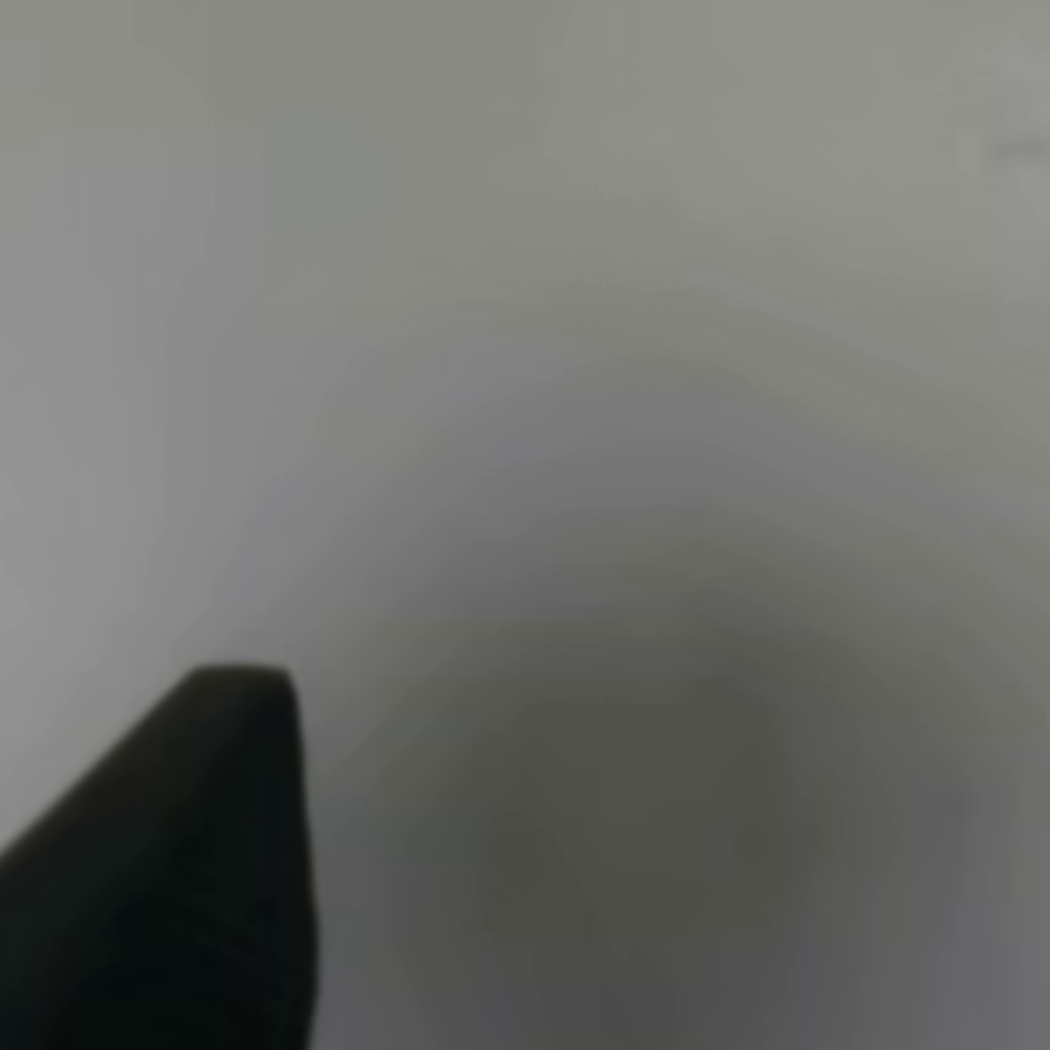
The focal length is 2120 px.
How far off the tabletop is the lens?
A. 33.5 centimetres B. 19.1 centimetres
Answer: A
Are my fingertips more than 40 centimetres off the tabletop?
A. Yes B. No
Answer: B
